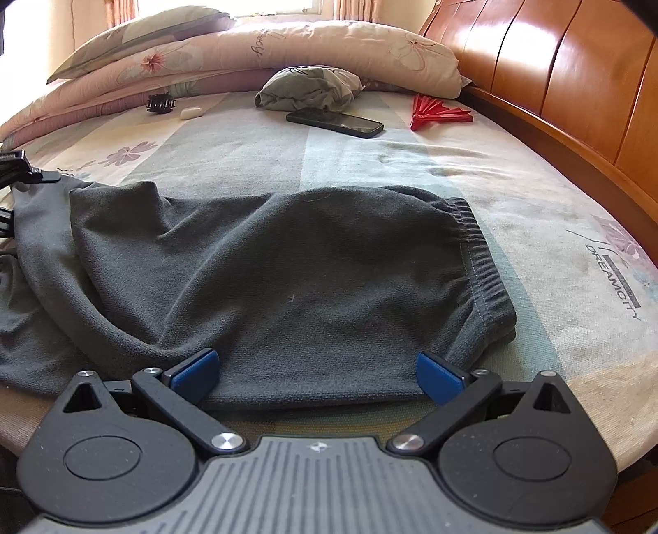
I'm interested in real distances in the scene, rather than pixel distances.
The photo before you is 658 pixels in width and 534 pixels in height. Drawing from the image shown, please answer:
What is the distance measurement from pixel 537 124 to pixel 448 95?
313 mm

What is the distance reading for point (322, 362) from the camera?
155 mm

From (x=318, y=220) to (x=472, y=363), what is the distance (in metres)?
0.132

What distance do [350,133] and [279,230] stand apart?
325 mm

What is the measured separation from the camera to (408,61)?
2.146 ft

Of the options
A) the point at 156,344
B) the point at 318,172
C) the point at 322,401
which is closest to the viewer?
the point at 322,401

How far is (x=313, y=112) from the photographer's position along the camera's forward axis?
1.628ft

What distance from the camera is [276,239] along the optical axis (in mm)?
197

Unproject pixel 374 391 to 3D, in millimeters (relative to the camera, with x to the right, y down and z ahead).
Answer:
(26, 51, 137)

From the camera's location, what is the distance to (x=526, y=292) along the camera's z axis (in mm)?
189

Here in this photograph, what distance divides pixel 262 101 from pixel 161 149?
0.238 m

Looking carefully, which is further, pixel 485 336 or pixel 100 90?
pixel 100 90

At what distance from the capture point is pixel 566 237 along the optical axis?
0.242 m

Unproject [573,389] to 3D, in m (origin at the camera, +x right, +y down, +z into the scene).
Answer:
(0.156, 0.066, 0.131)

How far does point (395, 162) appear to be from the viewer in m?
0.356

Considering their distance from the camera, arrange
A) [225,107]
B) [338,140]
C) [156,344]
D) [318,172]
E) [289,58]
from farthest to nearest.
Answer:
1. [289,58]
2. [225,107]
3. [338,140]
4. [318,172]
5. [156,344]

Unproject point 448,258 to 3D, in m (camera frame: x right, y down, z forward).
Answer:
(0.085, -0.016, 0.189)

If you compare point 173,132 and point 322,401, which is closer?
point 322,401

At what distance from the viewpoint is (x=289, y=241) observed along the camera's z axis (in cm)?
19.9

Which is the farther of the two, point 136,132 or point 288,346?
point 136,132

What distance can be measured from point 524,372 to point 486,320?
0.043 metres

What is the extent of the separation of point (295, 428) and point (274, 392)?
0.020 m

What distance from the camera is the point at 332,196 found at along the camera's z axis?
0.684 ft
